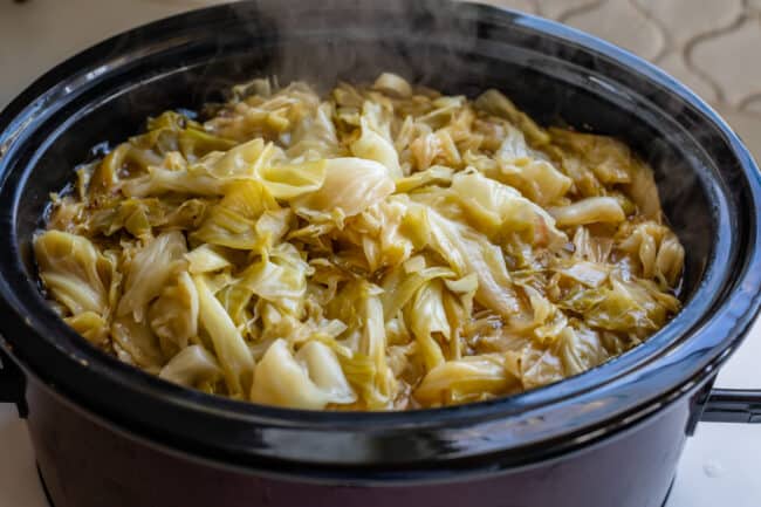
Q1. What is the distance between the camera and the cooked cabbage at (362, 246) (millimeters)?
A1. 590

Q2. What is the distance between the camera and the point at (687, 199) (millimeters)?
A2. 637

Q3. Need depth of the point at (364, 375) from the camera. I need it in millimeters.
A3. 546

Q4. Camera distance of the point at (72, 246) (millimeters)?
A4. 601

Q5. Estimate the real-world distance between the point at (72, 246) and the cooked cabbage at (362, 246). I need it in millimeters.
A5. 122

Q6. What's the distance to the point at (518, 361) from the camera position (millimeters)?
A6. 561

